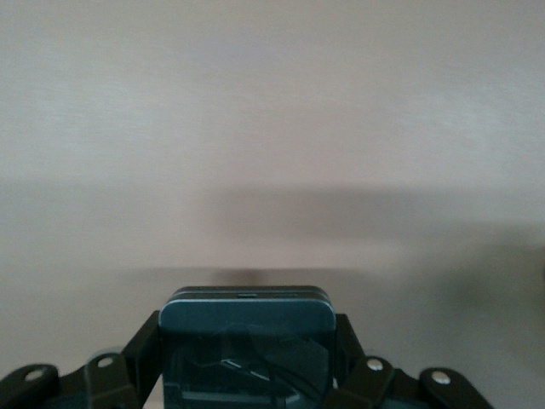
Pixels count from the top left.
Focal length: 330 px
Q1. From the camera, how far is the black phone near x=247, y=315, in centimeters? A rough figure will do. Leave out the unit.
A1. 15

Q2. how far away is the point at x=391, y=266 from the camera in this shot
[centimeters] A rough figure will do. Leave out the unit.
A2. 20

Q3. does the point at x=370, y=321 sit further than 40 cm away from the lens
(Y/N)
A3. N.

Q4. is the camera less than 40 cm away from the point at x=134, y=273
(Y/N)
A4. Y.

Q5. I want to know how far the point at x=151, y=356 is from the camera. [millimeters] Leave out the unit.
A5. 131

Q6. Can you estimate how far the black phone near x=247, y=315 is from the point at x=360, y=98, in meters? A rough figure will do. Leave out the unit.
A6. 0.13

